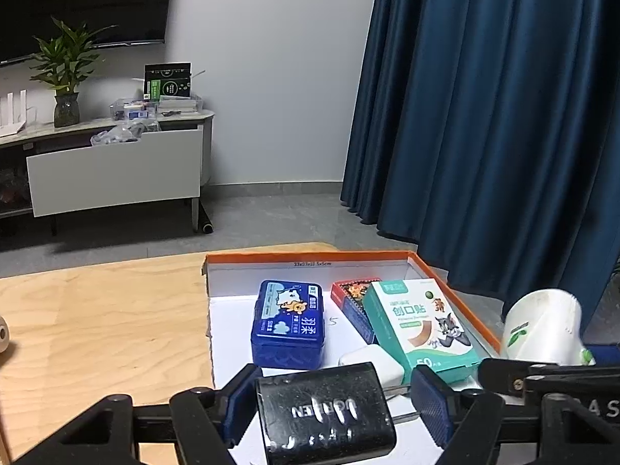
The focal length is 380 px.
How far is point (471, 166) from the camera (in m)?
1.192
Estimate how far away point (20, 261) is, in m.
1.022
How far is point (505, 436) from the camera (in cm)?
9.3
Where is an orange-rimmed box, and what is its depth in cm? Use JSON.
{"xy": [233, 277], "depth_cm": 37.0}
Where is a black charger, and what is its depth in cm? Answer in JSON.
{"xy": [326, 417], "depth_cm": 12.0}
